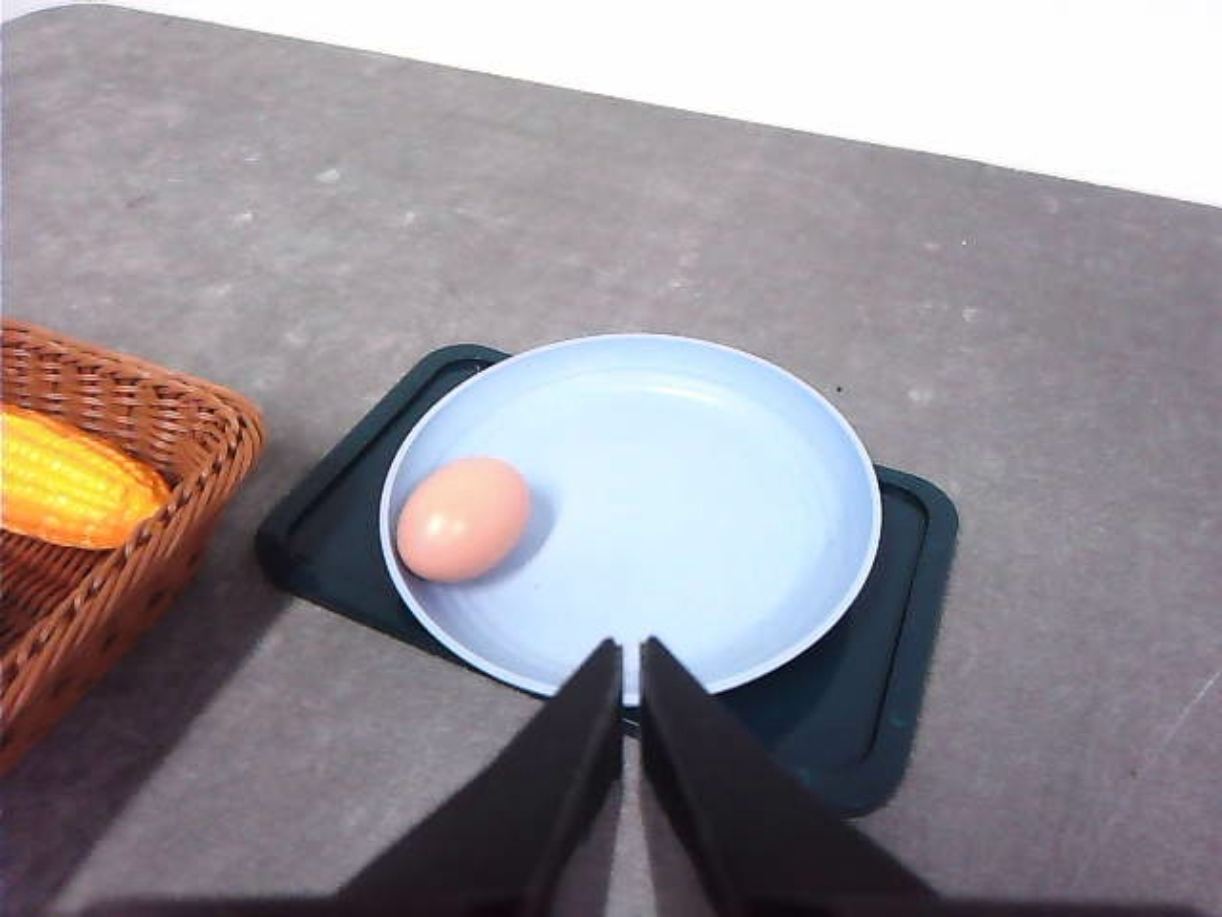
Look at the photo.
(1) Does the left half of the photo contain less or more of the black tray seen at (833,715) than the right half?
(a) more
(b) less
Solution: b
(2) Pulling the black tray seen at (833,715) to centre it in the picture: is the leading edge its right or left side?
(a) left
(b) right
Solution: a
